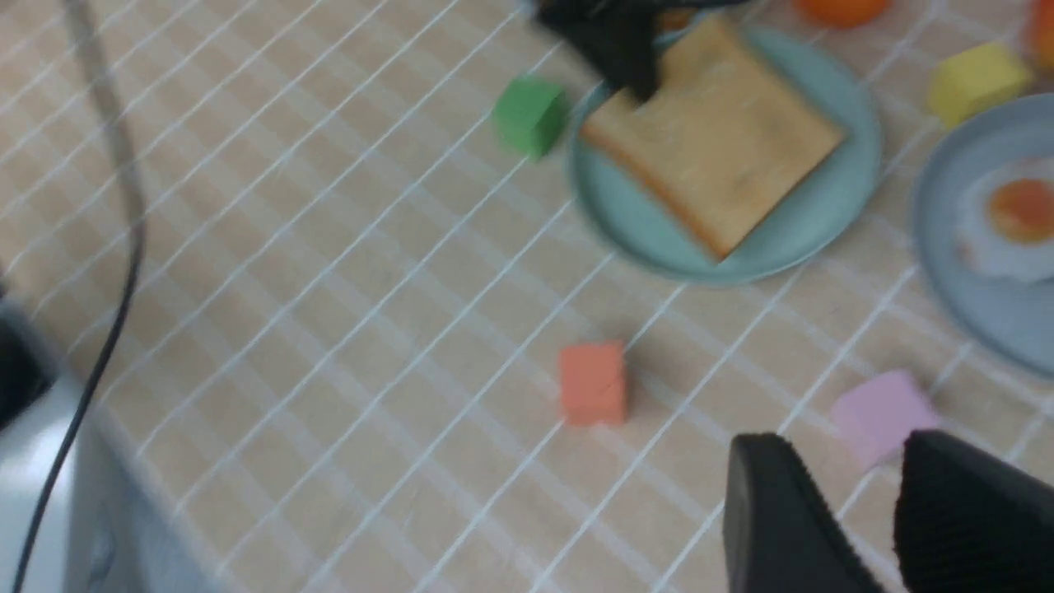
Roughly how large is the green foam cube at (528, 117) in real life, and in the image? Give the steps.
Actual size ≈ 4.9 cm
Opposite edges: (512, 147), (548, 82)
Size in the image = sqrt((548 - 512)^2 + (147 - 82)^2) = 74 px
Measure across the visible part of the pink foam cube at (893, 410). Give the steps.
Actual size ≈ 4.6 cm
Opposite edges: (843, 440), (924, 393)
Size in the image = sqrt((924 - 843)^2 + (440 - 393)^2) = 94 px
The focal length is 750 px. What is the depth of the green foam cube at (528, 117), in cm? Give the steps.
Distance from the camera = focal length * actual size / size in the image = 750 * 4.9 / 74 = 49.7 cm
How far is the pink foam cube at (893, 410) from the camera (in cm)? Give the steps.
Distance from the camera = focal length * actual size / size in the image = 750 * 4.6 / 94 = 36.7 cm
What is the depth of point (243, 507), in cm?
44.8
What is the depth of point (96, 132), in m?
0.602
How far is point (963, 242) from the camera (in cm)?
43.5
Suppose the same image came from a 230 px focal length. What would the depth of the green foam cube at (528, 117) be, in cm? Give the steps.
Distance from the camera = focal length * actual size / size in the image = 230 * 4.9 / 74 = 15.2 cm
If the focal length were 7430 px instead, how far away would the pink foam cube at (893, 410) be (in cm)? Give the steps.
Distance from the camera = focal length * actual size / size in the image = 7430 * 4.6 / 94 = 363.6 cm
